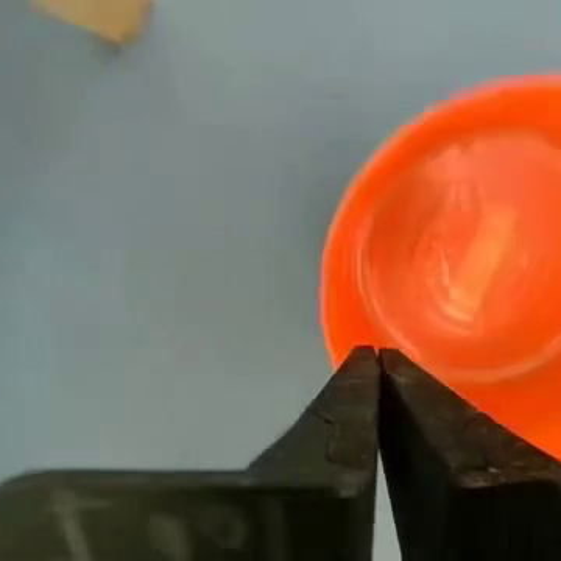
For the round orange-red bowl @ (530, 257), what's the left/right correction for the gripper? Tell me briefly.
Should be 2.3 in to the right.
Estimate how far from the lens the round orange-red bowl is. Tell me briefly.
Estimated at 6.8 in.
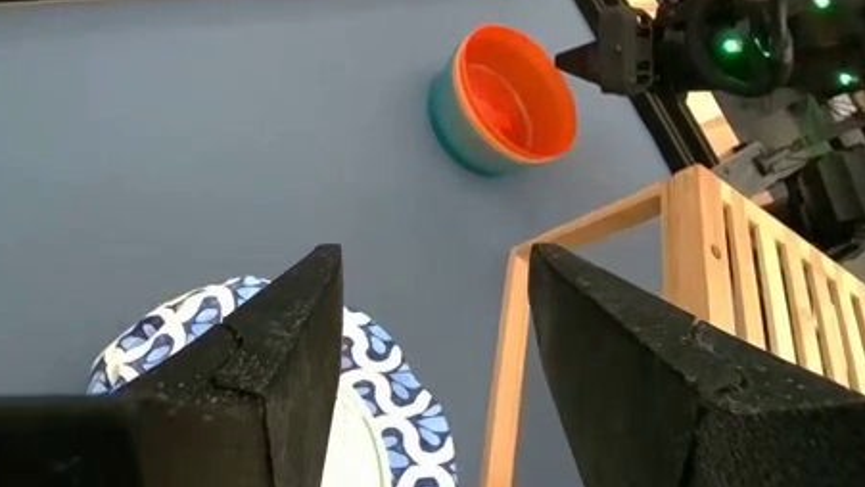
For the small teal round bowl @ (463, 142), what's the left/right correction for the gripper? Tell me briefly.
Should be 2.1 in to the right.
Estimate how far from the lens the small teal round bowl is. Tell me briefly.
Estimated at 19.4 in.
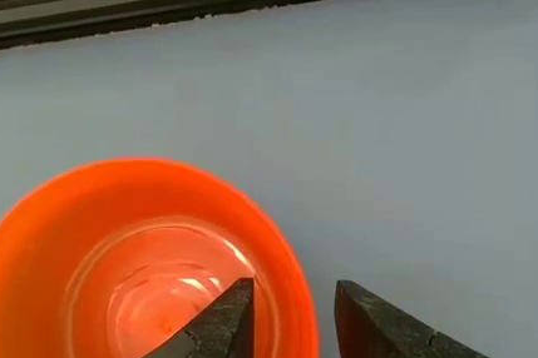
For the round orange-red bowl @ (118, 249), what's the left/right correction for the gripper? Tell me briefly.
Should be 2.5 in to the left.
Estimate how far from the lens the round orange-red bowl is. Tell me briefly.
Estimated at 6.1 in.
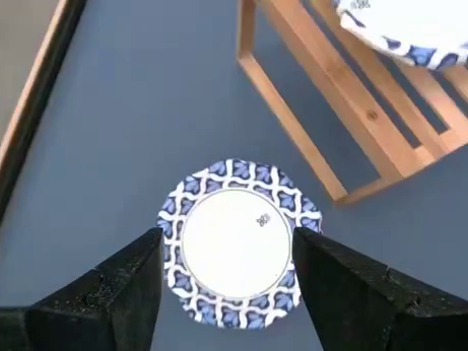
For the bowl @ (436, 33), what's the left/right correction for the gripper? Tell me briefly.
Should be 7.6 in to the right.
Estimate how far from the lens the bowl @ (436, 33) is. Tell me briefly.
Estimated at 11.1 in.
